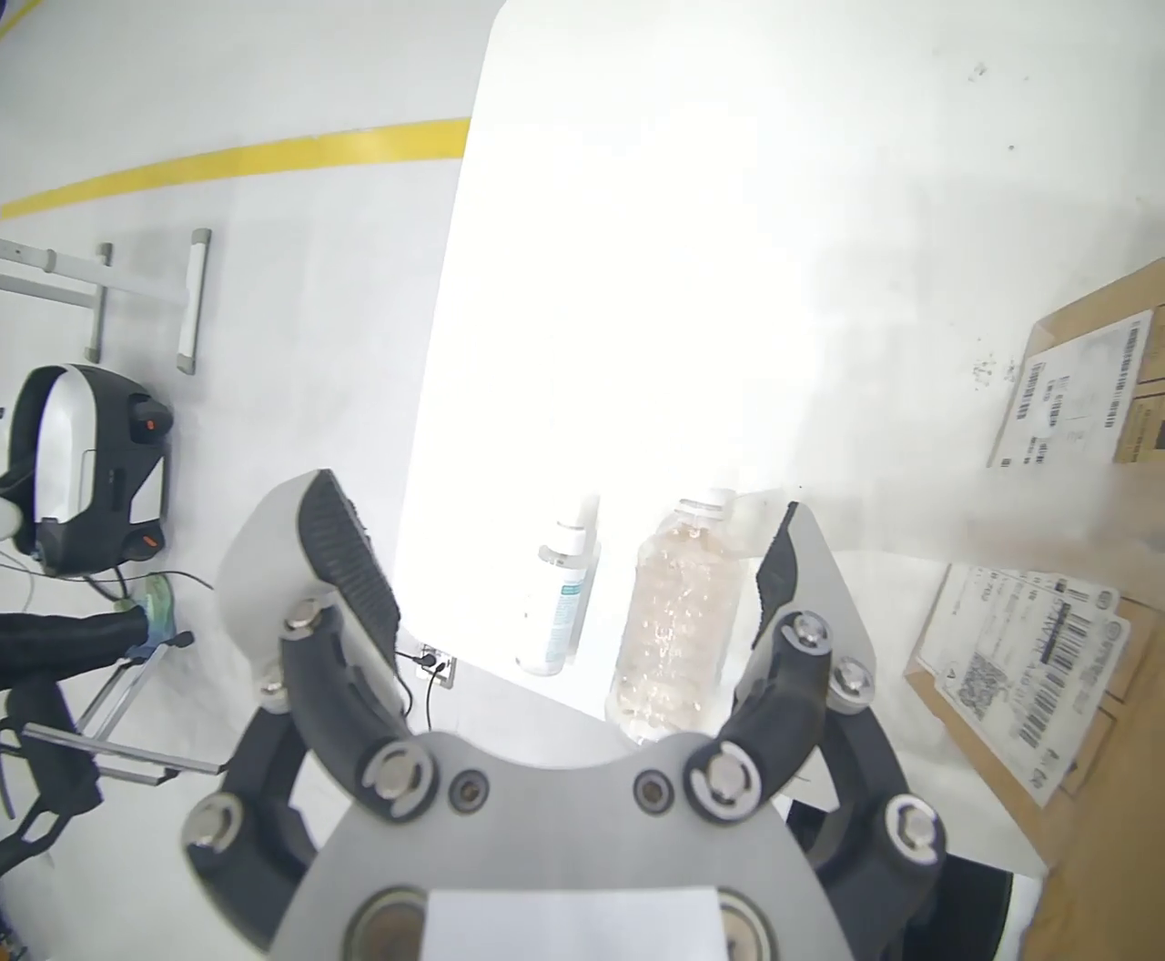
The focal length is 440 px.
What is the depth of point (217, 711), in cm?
146.8
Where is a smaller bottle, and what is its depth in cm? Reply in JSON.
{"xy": [560, 571], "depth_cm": 31.9}
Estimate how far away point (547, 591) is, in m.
0.320
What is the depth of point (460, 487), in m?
0.384
